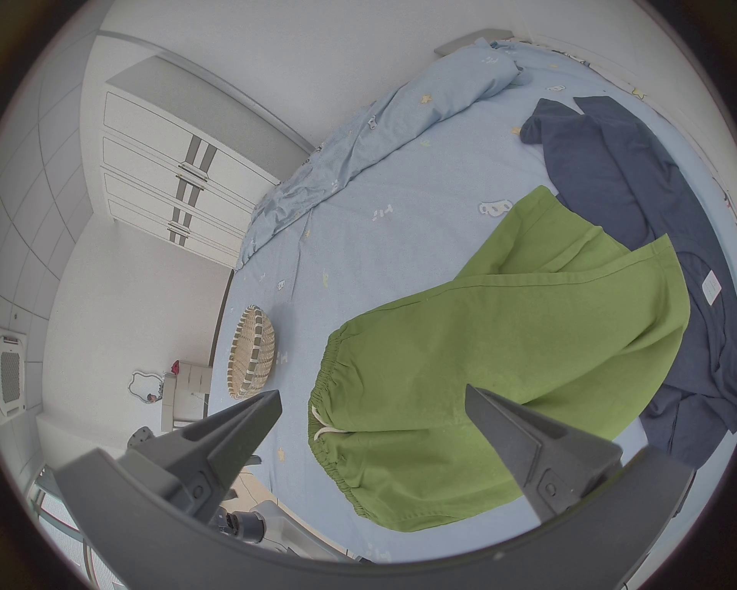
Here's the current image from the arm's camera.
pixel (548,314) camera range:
6 in
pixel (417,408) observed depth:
7 in
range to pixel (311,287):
19 in
